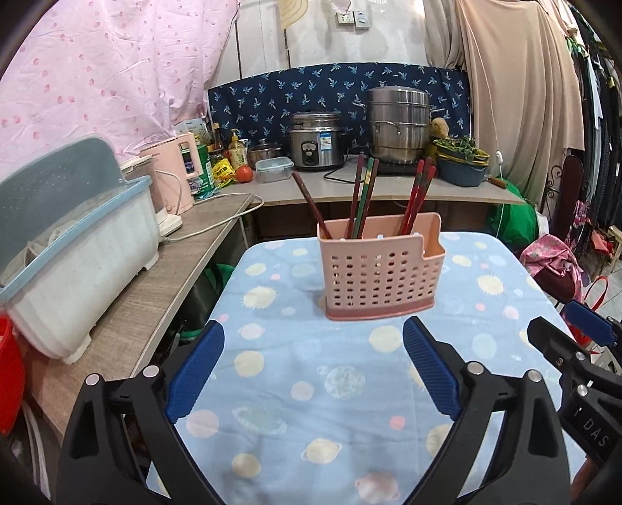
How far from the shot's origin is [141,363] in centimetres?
23.7

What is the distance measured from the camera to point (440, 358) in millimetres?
73

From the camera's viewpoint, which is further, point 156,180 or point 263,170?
point 263,170

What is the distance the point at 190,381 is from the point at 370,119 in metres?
1.01

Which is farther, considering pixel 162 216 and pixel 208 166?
pixel 208 166

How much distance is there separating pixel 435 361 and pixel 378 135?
0.94m

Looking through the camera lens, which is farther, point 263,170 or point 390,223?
point 263,170

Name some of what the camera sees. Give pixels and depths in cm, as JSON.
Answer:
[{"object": "pink basket", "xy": [381, 268], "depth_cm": 30.9}]

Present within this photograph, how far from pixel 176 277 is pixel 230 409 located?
10.18 inches

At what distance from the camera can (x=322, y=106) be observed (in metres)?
1.06

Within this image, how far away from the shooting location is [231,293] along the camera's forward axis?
44.6cm

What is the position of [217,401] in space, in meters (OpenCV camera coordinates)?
(-0.126, 0.199, 0.256)

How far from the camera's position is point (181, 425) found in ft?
0.72

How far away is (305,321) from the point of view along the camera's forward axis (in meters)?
0.37

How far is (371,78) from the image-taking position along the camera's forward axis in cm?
94.7

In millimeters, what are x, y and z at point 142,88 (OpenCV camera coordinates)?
(-614, -592, 546)

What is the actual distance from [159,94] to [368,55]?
1076 mm

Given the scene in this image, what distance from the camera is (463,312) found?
331mm
